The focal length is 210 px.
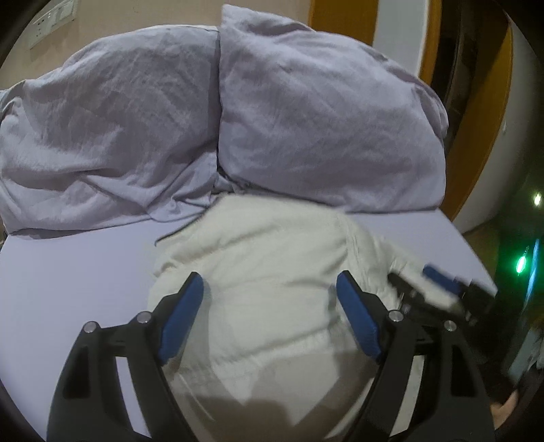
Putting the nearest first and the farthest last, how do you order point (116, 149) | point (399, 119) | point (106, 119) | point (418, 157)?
point (106, 119)
point (116, 149)
point (399, 119)
point (418, 157)

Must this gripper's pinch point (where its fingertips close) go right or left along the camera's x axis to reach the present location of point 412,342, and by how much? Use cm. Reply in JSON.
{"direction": "right", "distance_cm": 5.2}

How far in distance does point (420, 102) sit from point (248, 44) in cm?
39.5

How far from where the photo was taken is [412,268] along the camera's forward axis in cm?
19.6

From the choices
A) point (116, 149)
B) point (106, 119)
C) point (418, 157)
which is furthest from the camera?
point (418, 157)

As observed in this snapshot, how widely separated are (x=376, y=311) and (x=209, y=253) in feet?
0.359

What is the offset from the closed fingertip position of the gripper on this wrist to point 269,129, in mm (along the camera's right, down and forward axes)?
(-2, -170, 153)

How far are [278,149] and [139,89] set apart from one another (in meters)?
0.231

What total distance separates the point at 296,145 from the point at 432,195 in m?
0.376

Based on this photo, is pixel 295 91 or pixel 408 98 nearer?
pixel 295 91

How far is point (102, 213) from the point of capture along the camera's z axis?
0.855 ft

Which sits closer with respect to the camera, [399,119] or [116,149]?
[116,149]

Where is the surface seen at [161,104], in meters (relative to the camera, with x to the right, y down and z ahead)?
(-0.159, -0.171, 0.236)

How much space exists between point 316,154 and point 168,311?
0.945ft

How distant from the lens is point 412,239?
338 millimetres

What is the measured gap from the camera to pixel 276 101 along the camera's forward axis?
0.261 metres

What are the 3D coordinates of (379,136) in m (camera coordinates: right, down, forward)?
(0.177, -0.142, 0.290)

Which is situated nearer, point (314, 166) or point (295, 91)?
point (295, 91)

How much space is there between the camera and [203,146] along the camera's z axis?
1.078 ft

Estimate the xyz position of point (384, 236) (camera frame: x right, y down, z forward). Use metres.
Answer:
(0.201, 0.025, 0.333)

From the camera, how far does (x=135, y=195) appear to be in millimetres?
279

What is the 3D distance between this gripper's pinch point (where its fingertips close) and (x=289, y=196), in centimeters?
24.3

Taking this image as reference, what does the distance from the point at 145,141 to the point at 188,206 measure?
0.423 ft

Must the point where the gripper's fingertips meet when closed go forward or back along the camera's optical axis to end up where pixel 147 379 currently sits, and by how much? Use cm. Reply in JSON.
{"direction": "back", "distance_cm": 9.0}

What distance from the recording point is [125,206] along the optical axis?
0.914ft

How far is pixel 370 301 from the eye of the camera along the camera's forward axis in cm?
8.4

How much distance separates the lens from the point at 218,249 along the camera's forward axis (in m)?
0.140
